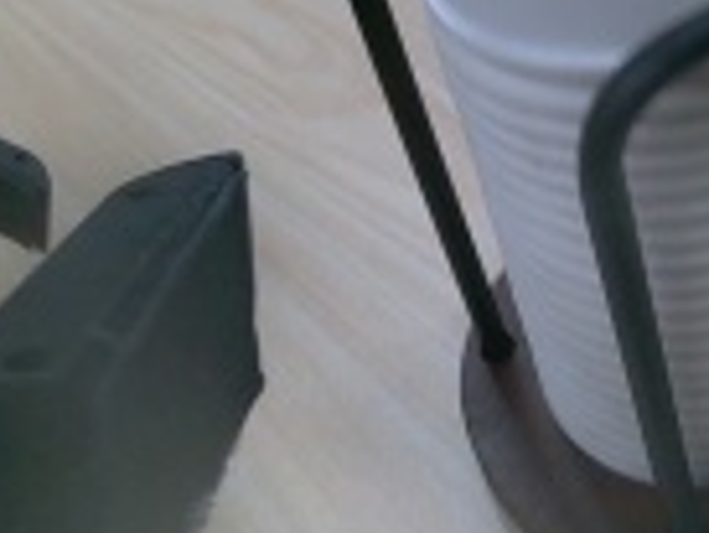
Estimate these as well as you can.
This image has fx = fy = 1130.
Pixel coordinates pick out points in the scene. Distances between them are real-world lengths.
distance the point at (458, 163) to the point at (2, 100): 0.186m
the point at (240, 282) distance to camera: 0.099m
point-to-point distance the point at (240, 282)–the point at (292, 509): 0.174m
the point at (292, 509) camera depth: 0.265m
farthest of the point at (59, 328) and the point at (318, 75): The point at (318, 75)
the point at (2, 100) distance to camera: 0.422m
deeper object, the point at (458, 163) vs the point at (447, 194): The point at (458, 163)
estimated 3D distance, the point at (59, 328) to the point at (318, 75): 0.303m
